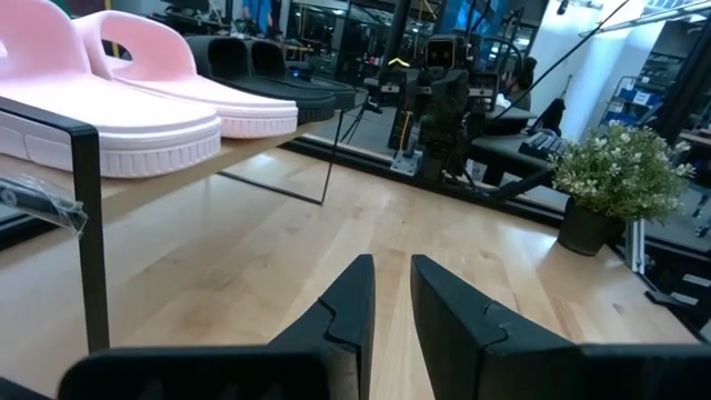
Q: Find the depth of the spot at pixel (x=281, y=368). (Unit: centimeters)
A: I'd estimate 3.6 cm.
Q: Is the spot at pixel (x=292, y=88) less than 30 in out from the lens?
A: yes
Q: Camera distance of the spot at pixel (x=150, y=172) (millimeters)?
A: 177 mm, roughly.
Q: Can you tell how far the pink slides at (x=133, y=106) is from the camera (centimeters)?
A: I'd estimate 19.3 cm.
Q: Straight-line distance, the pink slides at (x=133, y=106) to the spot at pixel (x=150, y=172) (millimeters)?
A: Somewhere around 45 mm.
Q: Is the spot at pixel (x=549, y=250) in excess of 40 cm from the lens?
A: yes
